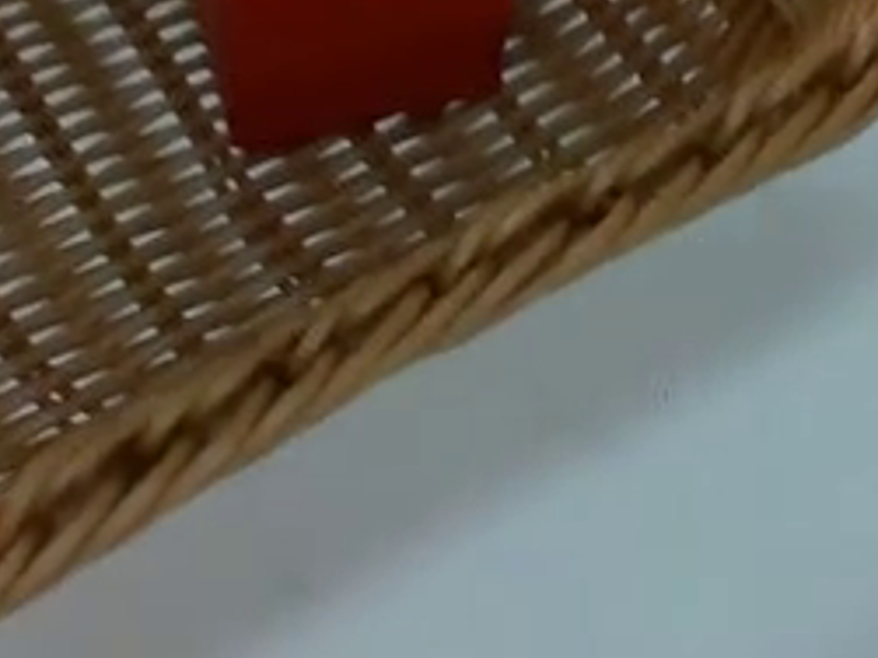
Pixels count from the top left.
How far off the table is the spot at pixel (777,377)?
around 0.0 centimeters
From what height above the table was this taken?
around 45.1 centimeters
